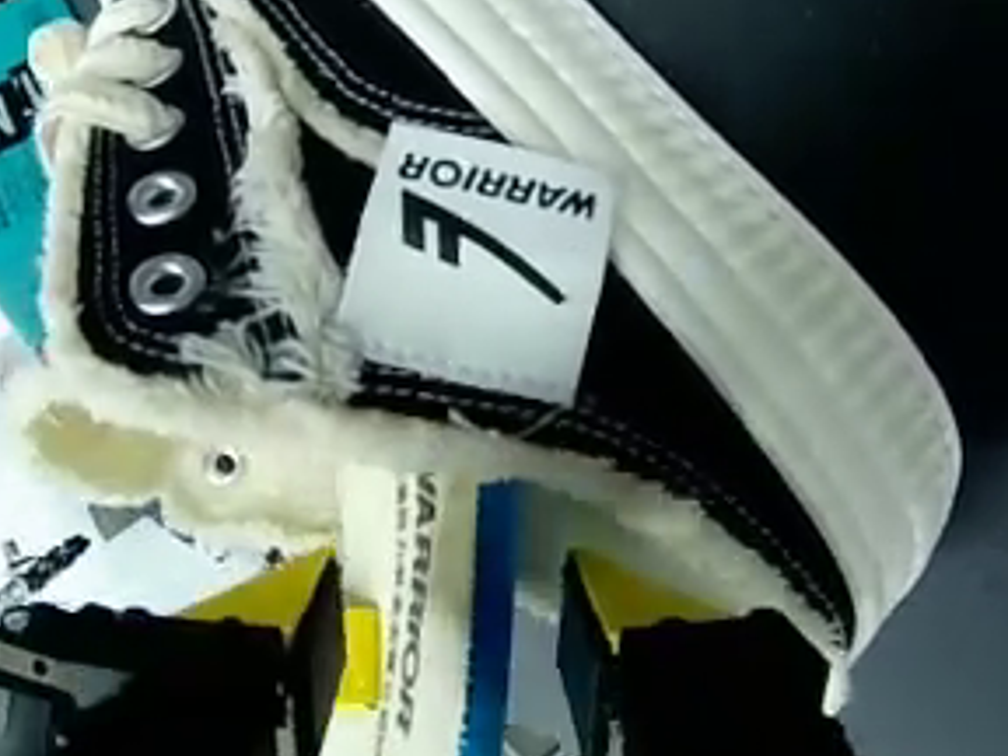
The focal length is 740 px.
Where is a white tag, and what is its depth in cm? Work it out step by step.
Position in the image: (481, 253)
Opposite edges: (357, 234), (595, 290)
Apparent span = sqrt((595 - 357)^2 + (290 - 234)^2) = 244 px
Real span ≈ 3.7 cm
Distance = focal length * real span / apparent span = 740 * 3.7 / 244 = 11.2 cm
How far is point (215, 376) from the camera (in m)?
0.100
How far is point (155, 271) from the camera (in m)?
0.110
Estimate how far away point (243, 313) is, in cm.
10.8
